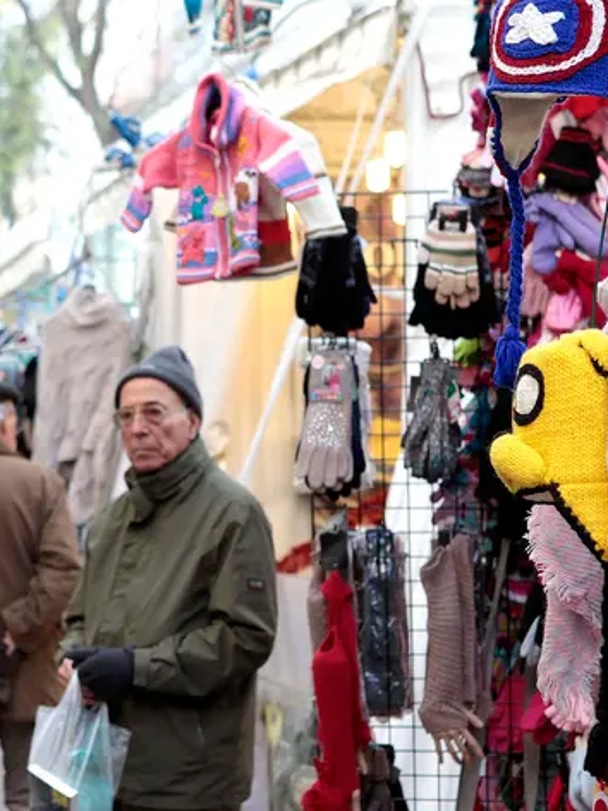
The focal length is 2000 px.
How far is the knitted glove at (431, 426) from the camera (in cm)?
550.8
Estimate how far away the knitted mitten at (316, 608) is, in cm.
566.0
